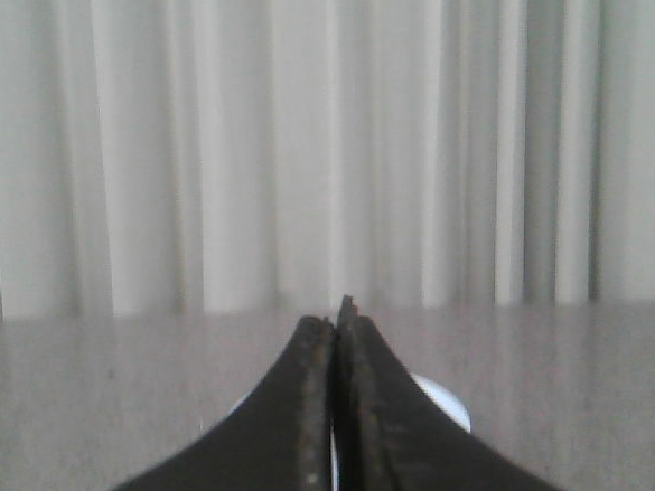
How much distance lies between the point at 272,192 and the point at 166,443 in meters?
0.414

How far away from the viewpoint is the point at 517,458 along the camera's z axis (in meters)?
0.390

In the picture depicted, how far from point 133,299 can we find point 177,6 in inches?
16.06

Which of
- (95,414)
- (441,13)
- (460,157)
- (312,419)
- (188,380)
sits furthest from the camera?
(460,157)

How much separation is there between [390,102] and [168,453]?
0.525 meters

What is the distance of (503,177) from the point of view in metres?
0.754

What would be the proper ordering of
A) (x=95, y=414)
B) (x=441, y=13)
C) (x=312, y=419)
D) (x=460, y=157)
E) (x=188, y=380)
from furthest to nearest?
(x=460, y=157) → (x=441, y=13) → (x=188, y=380) → (x=95, y=414) → (x=312, y=419)

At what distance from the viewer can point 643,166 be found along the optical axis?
2.462 ft

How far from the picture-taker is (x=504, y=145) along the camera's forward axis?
74.5 centimetres

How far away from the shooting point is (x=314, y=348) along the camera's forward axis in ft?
0.343

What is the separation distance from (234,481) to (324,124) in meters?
0.713

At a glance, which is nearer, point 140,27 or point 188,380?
point 188,380

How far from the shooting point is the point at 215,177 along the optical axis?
752mm

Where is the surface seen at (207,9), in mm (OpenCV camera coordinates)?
(-155, -306, 709)

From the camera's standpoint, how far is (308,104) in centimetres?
74.9

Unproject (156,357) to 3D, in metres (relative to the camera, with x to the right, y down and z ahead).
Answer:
(-0.193, 0.126, 0.631)

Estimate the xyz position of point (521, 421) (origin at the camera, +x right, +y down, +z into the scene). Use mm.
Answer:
(155, 140, 442)

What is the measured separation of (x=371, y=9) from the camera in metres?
0.732

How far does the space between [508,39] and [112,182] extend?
56.5 cm

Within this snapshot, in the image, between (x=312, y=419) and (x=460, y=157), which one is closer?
(x=312, y=419)

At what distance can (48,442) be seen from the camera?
0.449m

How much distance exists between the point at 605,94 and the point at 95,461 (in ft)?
2.459

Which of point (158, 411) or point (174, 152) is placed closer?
point (158, 411)
